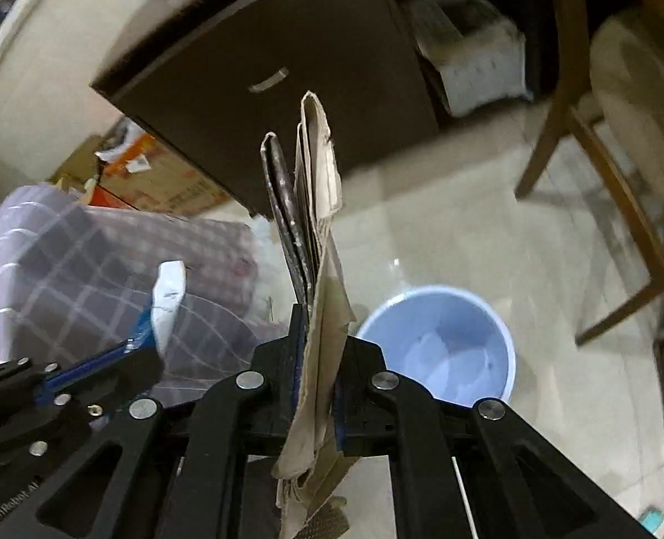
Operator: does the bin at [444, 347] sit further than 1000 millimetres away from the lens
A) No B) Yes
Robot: A
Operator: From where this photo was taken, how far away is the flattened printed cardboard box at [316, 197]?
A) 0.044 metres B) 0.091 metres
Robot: B
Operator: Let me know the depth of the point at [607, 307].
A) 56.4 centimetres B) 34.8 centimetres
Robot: A
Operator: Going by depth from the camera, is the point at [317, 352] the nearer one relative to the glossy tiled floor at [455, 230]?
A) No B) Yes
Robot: B
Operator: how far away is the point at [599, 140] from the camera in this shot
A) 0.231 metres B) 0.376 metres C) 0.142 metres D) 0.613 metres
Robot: B
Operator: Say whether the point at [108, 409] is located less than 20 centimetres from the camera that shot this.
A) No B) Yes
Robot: B
